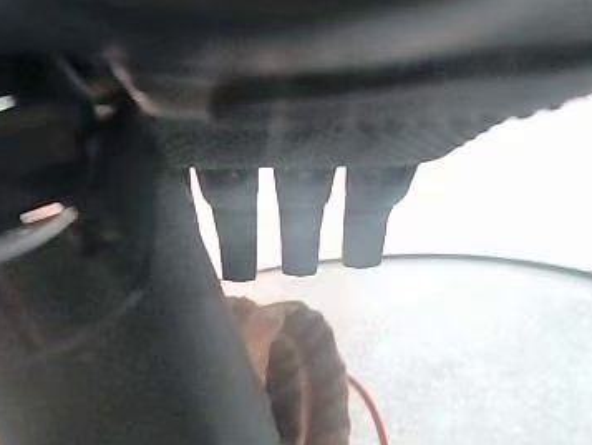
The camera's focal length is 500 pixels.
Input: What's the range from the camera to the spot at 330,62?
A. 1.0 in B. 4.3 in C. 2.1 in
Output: C
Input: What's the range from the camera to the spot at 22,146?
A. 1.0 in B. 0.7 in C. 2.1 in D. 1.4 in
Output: C
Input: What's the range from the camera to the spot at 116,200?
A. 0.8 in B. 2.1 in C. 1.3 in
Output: B
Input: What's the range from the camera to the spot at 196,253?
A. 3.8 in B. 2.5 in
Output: B
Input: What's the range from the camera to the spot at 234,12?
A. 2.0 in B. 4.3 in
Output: A
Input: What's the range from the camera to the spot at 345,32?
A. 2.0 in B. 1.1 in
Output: A
